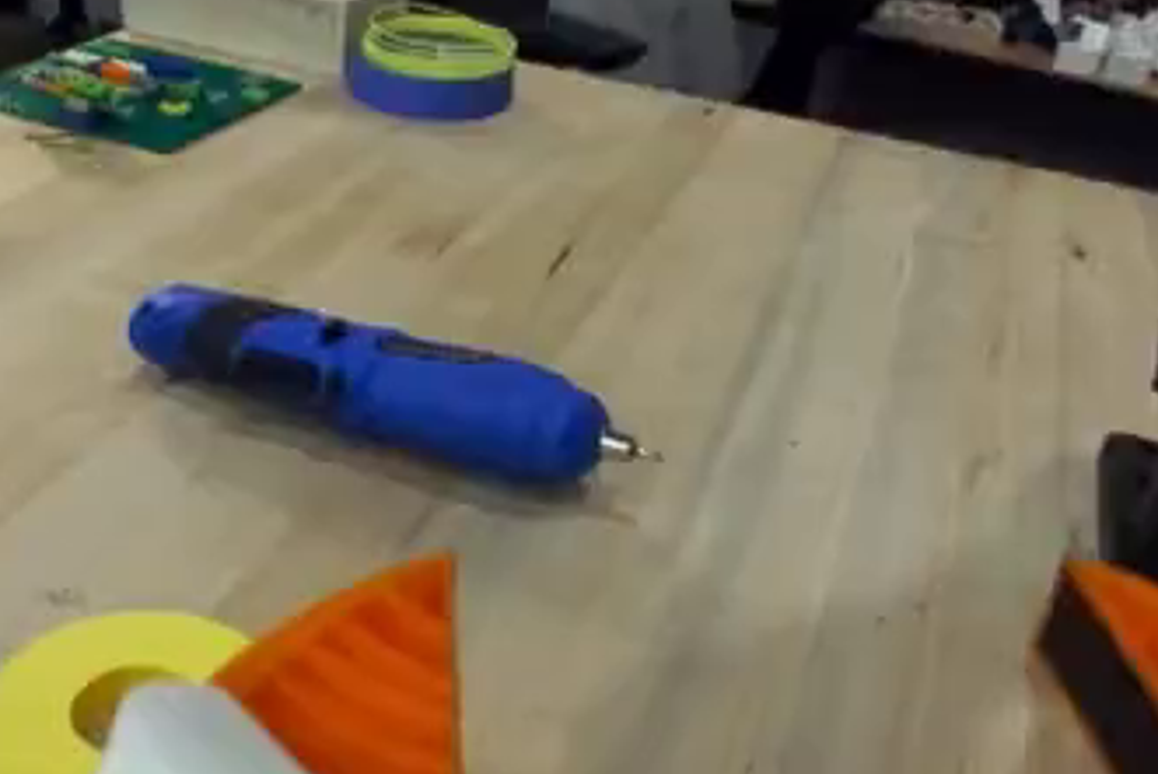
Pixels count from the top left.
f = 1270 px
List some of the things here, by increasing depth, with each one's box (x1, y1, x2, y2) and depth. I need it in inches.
blue electric screwdriver: [129, 284, 658, 483]; 19.0 in
blue tape roll: [346, 49, 514, 123]; 33.6 in
yellow tape roll: [360, 4, 518, 81]; 35.0 in
white box: [1102, 14, 1158, 88]; 62.5 in
white box: [1053, 21, 1113, 77]; 63.4 in

